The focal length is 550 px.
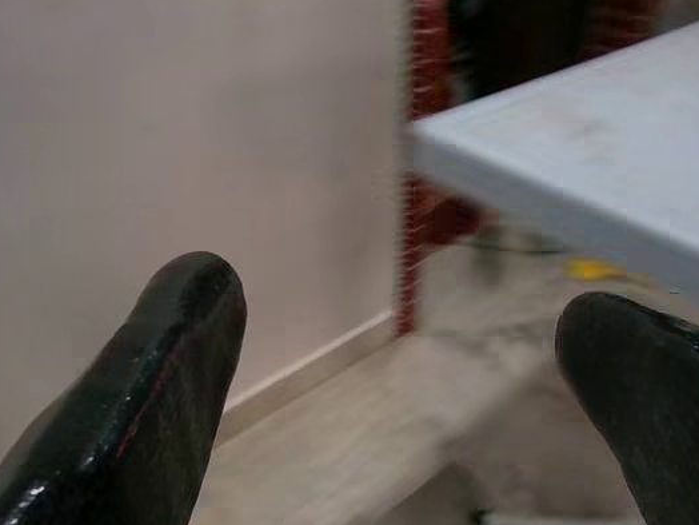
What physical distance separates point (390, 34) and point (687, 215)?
78.1 centimetres

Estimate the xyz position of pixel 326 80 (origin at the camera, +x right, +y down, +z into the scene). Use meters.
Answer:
(-0.039, -0.313, 0.950)

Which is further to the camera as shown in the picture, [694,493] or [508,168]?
[508,168]

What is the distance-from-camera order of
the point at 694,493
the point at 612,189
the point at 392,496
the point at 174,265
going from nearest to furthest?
1. the point at 694,493
2. the point at 174,265
3. the point at 612,189
4. the point at 392,496

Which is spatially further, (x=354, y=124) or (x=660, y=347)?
(x=354, y=124)

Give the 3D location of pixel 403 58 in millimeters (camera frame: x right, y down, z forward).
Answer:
(106, -394, 1055)

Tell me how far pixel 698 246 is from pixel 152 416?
0.353 meters

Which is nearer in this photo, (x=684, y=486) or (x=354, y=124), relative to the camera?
(x=684, y=486)

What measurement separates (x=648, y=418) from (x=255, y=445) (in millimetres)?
1064

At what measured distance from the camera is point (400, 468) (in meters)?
1.008

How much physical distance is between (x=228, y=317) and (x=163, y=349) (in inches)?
0.87

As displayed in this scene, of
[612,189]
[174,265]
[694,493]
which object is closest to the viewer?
[694,493]

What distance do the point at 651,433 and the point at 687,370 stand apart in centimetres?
1.1

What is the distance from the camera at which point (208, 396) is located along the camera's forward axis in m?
0.083

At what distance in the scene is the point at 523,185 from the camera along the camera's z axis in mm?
409

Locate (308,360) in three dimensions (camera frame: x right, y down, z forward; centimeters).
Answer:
(-8.5, 20.7, 116.0)

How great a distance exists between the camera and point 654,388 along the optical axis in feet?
0.250

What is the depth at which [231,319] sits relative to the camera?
0.308 ft

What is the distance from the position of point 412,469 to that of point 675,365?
100.5 cm

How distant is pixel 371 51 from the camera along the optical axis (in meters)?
0.994

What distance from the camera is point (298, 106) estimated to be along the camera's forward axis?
93.0 cm

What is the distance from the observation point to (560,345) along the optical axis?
106 mm

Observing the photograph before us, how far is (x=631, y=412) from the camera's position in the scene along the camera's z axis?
8.1cm
